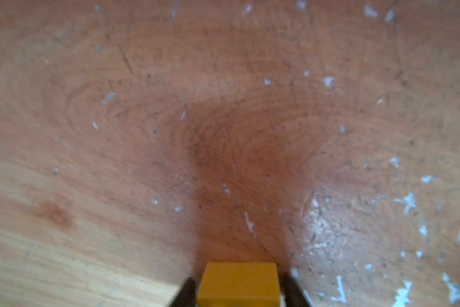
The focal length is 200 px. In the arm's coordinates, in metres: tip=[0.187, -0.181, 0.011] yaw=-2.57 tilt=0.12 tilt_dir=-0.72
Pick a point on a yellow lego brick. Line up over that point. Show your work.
Yellow lego brick: at (239, 288)
Going straight down, the gripper lands at: (238, 287)
Gap right in the picture ≈ 0.001 m
Gap up in the picture ≈ 0.012 m
Picture right, in the arm's axes = (cos(yaw), sin(yaw)) = (cos(-2.57), sin(-2.57)) = (-0.841, -0.541)
Picture up, in the arm's axes = (-sin(yaw), cos(yaw)) = (0.541, -0.841)
Move = gap right × picture right + gap up × picture up = 0.001 × (-0.841, -0.541) + 0.012 × (0.541, -0.841) = (0.006, -0.011) m
Goal = tip + move = (0.187, -0.181) + (0.006, -0.011) = (0.193, -0.192) m
Distance to move = √(0.006² + (-0.011)²) = 0.013 m
Lined up already (within 0.02 m)? 0.013 < 0.02, so yes
